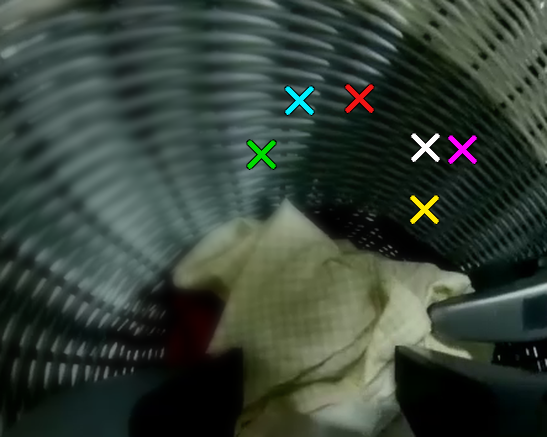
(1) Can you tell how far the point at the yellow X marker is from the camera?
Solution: 152 mm
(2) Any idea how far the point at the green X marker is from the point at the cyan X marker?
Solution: 38 mm
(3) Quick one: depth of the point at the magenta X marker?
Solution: 100 mm
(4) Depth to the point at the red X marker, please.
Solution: 99 mm
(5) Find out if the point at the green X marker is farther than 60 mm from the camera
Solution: yes
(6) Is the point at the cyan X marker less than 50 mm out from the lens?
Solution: no
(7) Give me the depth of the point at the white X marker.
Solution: 116 mm
